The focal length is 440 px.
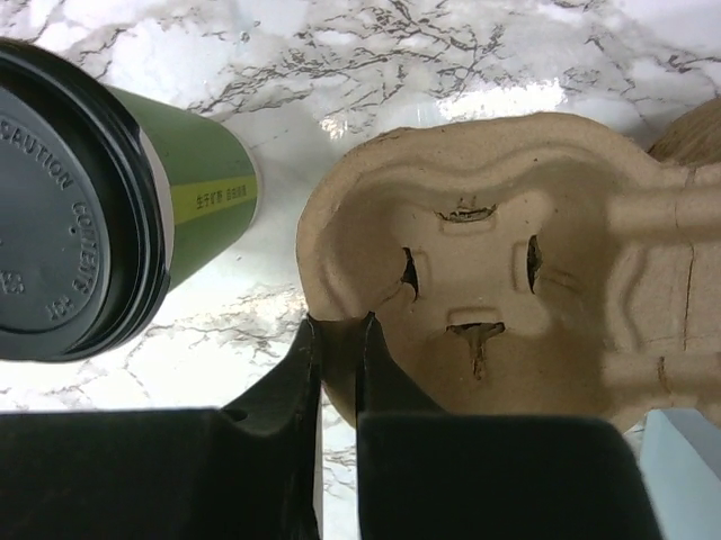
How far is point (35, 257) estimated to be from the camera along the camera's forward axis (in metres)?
0.113

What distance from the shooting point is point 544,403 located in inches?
5.72

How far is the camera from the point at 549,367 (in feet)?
0.509

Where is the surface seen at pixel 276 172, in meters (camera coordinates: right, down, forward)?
(-0.043, -0.049, 0.219)

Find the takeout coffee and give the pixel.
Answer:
(68, 203)

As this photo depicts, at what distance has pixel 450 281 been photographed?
0.571 feet

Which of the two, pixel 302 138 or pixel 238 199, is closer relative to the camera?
pixel 238 199

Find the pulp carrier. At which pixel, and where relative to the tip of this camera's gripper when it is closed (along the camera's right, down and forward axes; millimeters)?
[484, 259], offset (52, -25, 20)

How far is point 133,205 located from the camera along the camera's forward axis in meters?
0.112

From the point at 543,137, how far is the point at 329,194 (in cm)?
5.8

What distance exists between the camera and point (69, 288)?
11.5 centimetres

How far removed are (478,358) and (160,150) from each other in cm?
12.9

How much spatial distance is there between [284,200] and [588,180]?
143 mm

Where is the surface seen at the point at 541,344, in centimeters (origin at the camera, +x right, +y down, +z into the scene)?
(6.6, 2.7, 16.4)

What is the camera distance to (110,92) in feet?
0.374

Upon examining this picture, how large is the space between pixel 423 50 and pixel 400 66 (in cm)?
1.2

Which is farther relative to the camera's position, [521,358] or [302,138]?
[302,138]

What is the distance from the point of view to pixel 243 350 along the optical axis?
0.250 m

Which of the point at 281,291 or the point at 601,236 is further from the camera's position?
the point at 281,291
